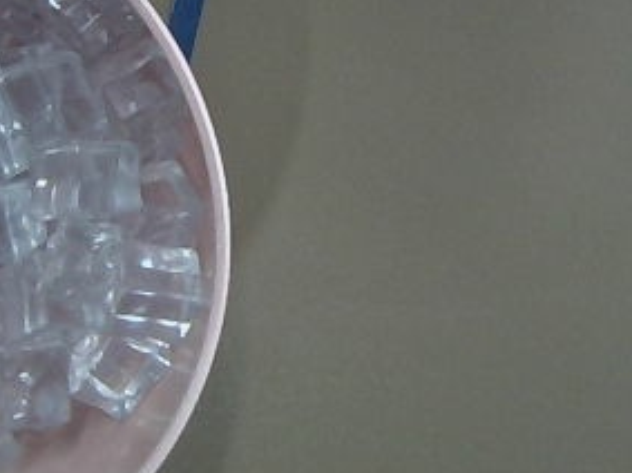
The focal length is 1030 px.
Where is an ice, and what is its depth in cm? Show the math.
Location: (90, 179)
Endpoints: (34, 179), (137, 179)
Span in the image = 137 − 34 = 103 px
Actual span ≈ 3.0 cm
Depth = focal length × actual span / span in the image = 1030 × 3.0 / 103 = 30.0 cm
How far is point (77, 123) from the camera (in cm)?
29.3
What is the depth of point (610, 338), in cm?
36.4
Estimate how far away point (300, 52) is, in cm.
35.0
